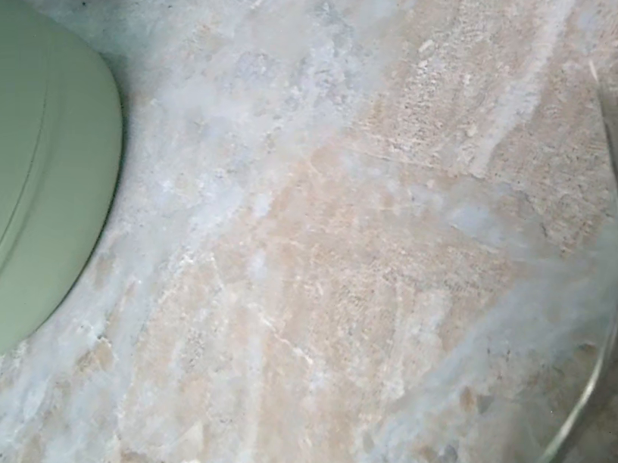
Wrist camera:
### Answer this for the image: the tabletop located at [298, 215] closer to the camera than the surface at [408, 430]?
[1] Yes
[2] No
2

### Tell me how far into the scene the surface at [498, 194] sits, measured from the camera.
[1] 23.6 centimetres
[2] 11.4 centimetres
2

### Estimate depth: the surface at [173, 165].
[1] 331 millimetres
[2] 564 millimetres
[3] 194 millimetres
3

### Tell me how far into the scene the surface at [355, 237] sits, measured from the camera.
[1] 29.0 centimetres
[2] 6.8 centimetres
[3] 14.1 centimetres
3

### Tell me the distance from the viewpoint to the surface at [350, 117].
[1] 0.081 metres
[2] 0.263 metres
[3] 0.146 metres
3

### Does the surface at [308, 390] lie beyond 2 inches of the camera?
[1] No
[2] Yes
2

